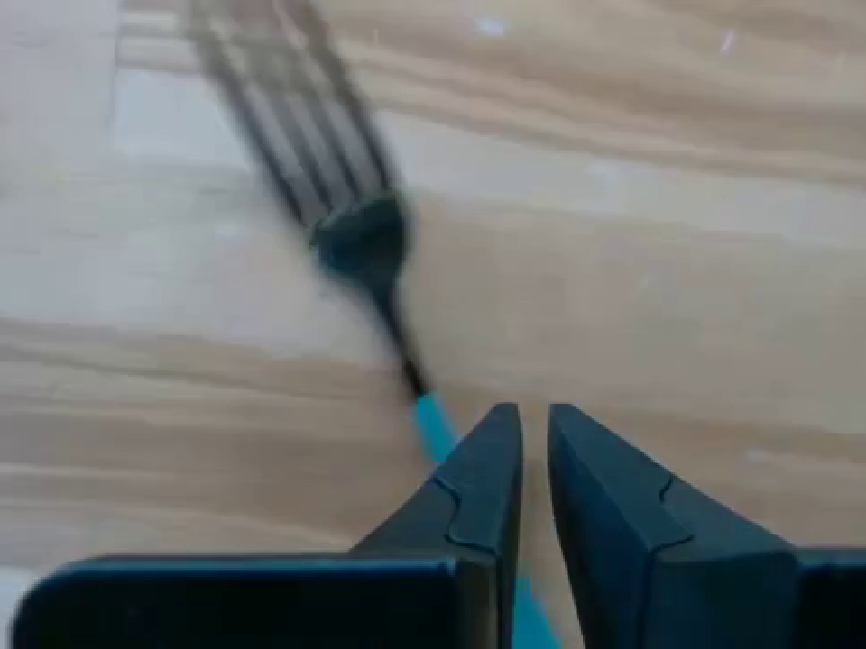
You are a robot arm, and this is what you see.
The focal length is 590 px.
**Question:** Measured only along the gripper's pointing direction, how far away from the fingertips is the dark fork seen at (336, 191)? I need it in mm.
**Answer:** It's 26 mm.

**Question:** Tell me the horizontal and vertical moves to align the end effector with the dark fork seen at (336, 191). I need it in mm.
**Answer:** About 41 mm to the left and 39 mm up.

